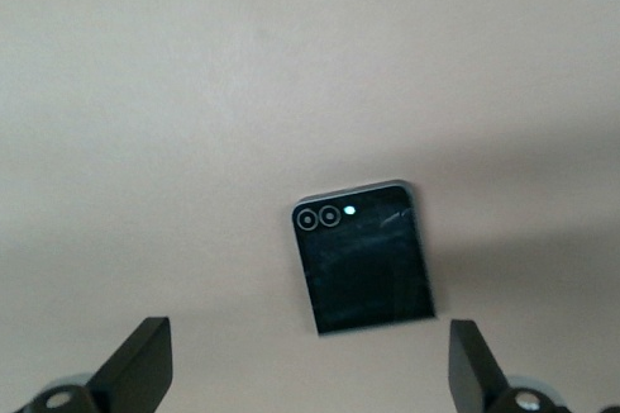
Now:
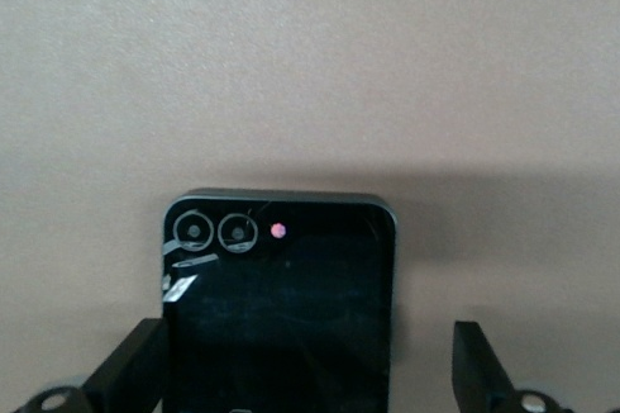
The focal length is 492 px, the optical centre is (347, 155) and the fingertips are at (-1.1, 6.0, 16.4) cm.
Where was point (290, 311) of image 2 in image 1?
[365, 251]
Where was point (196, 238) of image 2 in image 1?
[309, 223]
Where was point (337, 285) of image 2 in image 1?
[385, 232]
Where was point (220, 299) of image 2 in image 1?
[329, 252]
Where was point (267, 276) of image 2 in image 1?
[350, 235]
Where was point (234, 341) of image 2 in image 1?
[341, 272]
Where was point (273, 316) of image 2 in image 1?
[357, 255]
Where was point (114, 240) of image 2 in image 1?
[268, 234]
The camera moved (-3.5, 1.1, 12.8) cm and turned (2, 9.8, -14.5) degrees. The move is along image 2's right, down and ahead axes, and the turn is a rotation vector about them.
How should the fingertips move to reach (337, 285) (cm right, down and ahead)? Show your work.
Same point in image 1: (385, 232)
Lens distortion: small
Corrected for the turn = (385, 232) rotated by (-2, -9.8, 14.5) degrees = (279, 246)
Parallax in x = 279 - 337 = -58 px
Pixels from centre = 279 - 347 = -68 px
Depth = (focal length · move right - pixels from centre · move ahead) / parallax = (492 · (-3.5) - (-68) · 12.8) / (-58) = (-1722 - (-870.4)) / (-58) = -851.6 / (-58) = 14.7 cm
Right of the camera = (x - centre x) · depth / focal length = (337 - 347) · 14.7 / 492 = -0.3 cm
Down from the camera = (y - centre y) · depth / focal length = (285 - 155) · 14.7 / 492 = 3.9 cm
From the fingertips = (right, down, depth) - fingertips = (-0.3, 3.9, 14.7) - (-1.1, 6.0, 16.4) = (0.8, -2.1, -1.7) cm
Is that point where the fingertips would close? no
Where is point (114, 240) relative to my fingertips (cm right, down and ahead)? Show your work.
Same point in image 1: (268, 234)
Lens distortion: small
Corrected for the turn = (268, 234) rotated by (-2, -9.8, 14.5) degrees = (158, 221)
Parallax in x = 158 - 114 = 44 px
Pixels from centre = 158 - 347 = -189 px
Depth = (focal length · move right - pixels from centre · move ahead) / parallax = (492 · (-3.5) - (-189) · 12.8) / 44 = (-1722 - (-2419.2)) / 44 = 697.2 / 44 = 15.8 cm
Right of the camera = (x - centre x) · depth / focal length = (114 - 347) · 15.8 / 492 = -7.5 cm
Down from the camera = (y - centre y) · depth / focal length = (240 - 155) · 15.8 / 492 = 2.7 cm
From the fingertips = (right, down, depth) - fingertips = (-7.5, 2.7, 15.8) - (-1.1, 6.0, 16.4) = (-6.4, -3.3, -0.6) cm
Is that point where the fingertips would close? no
